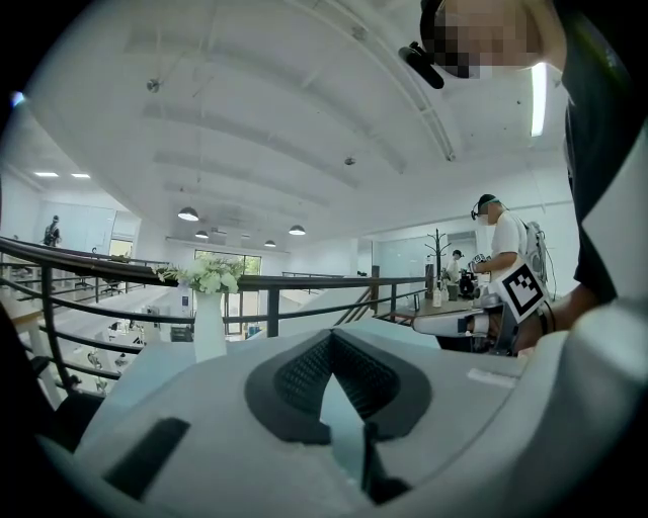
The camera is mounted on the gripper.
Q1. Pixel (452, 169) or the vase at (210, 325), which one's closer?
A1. The vase at (210, 325).

